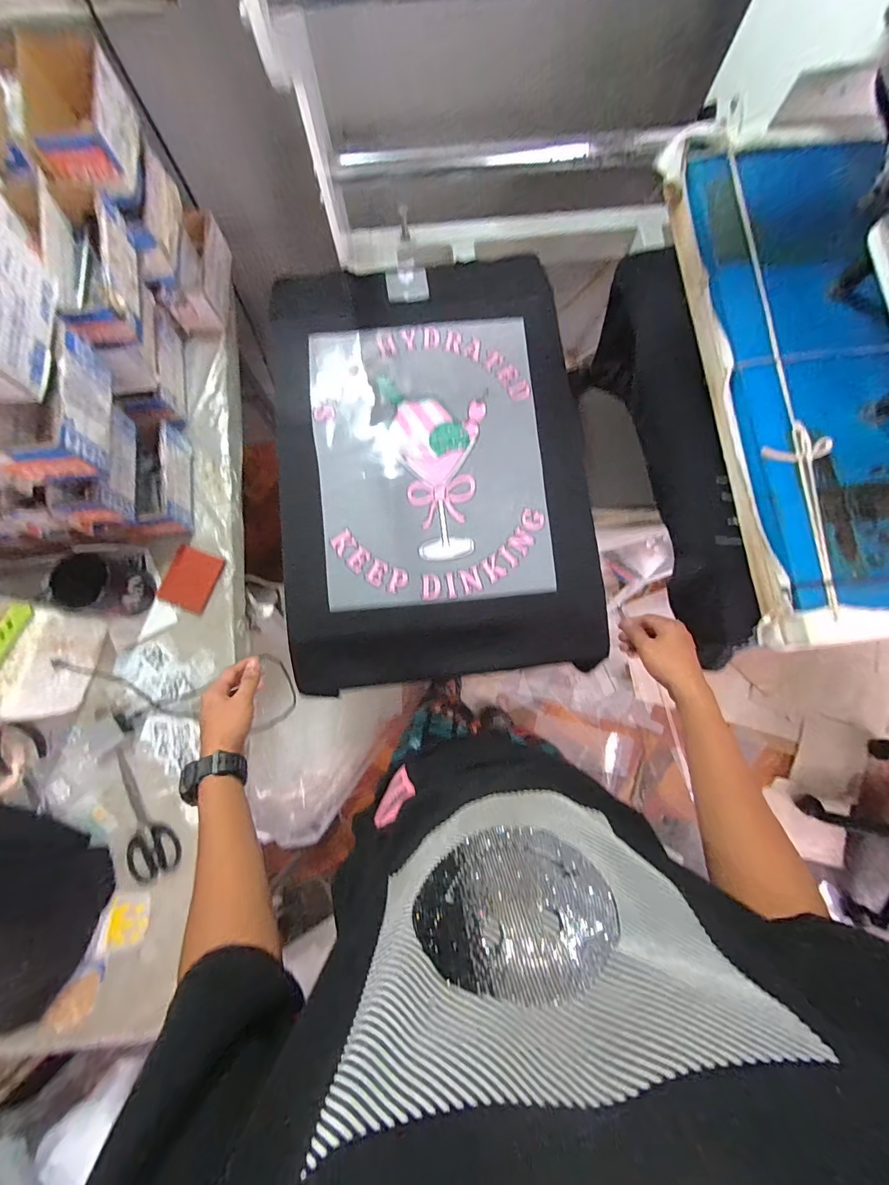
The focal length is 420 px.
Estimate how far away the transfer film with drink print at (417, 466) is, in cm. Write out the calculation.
Opposite edges: (416, 326), (442, 604)
True size ~ 37.2 cm
Size in pixels = sqrt((442 - 416)**2 + (604 - 326)**2) = 279 px
Depth = focal length * true size / size in pixels = 420 * 37.2 / 279 = 56.0 cm
